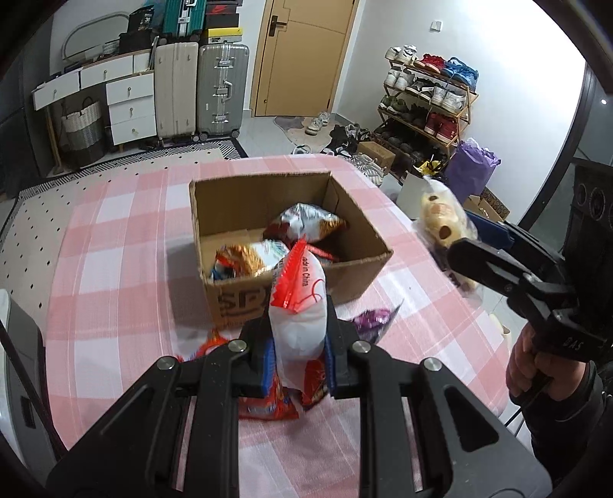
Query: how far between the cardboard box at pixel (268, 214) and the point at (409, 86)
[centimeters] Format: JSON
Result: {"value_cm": 170.8}
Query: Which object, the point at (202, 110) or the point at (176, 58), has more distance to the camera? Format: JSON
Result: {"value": "point at (202, 110)"}
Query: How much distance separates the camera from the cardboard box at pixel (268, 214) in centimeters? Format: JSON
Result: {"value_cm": 36.8}
